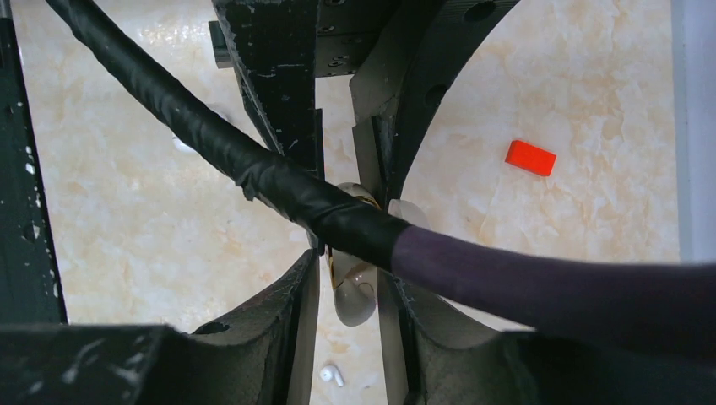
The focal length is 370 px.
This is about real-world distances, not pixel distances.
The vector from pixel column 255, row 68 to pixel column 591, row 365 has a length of 8.8cm.
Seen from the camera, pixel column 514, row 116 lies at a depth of 40.9cm.
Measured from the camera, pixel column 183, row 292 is 38.7cm away.
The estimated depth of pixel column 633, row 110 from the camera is 42.4cm.
